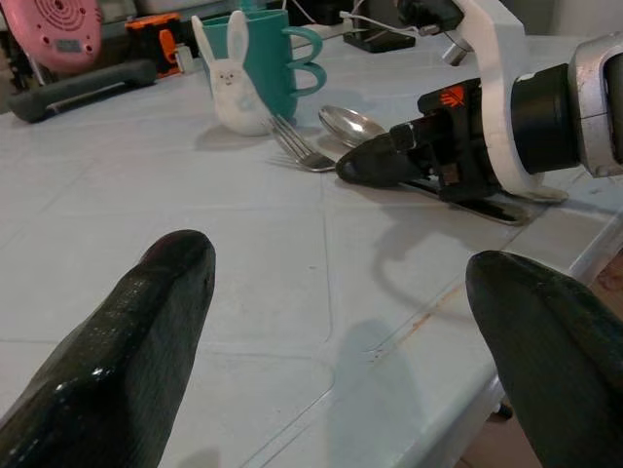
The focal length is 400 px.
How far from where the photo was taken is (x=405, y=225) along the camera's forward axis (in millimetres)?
223

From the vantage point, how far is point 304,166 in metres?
0.298

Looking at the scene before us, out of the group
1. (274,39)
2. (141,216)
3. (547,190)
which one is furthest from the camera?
(274,39)

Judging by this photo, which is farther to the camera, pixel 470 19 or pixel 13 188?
pixel 13 188

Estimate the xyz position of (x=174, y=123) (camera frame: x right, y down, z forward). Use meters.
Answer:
(-0.154, -0.121, 0.439)

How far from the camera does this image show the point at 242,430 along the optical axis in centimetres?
13.8

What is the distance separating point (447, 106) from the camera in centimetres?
19.3

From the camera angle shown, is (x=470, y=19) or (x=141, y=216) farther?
(x=141, y=216)

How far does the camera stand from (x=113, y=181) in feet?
1.090

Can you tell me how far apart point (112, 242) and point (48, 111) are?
1.359ft

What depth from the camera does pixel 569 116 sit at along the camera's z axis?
0.552 ft

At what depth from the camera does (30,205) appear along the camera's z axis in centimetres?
31.8

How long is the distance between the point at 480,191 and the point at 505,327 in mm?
135

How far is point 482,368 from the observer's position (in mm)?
146

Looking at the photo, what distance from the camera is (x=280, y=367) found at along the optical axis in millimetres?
158

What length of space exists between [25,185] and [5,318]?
0.202 meters

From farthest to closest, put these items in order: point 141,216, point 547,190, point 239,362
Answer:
1. point 141,216
2. point 547,190
3. point 239,362

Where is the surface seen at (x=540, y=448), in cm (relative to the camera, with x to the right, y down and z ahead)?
(4.2, 4.0, 7.1)

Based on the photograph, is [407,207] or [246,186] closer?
[407,207]

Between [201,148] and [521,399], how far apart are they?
33.8cm

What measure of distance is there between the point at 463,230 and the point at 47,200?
320 mm

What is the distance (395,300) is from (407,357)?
31 mm

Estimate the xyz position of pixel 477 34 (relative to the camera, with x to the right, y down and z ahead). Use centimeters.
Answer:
(7.5, -9.0, 17.8)
